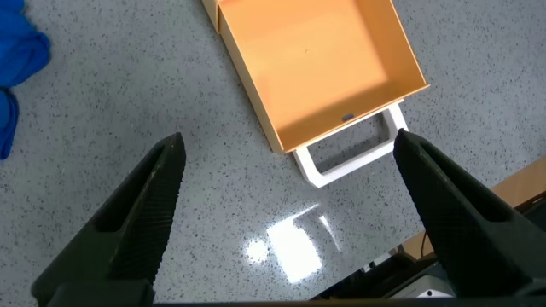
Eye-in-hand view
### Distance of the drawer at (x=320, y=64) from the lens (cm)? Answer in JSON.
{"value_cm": 36.9}

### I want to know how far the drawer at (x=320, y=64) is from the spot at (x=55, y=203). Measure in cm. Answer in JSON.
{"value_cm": 36.2}

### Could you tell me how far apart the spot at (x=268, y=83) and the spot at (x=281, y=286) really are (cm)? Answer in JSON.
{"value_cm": 25.8}

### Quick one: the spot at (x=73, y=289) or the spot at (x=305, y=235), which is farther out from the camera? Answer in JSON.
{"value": "spot at (x=305, y=235)"}

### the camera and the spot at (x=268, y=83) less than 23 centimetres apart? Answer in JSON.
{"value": false}

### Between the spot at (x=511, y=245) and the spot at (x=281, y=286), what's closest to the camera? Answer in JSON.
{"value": "spot at (x=511, y=245)"}

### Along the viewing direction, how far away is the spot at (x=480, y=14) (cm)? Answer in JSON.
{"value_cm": 41.3}

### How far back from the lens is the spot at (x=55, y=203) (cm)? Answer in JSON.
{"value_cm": 30.8}

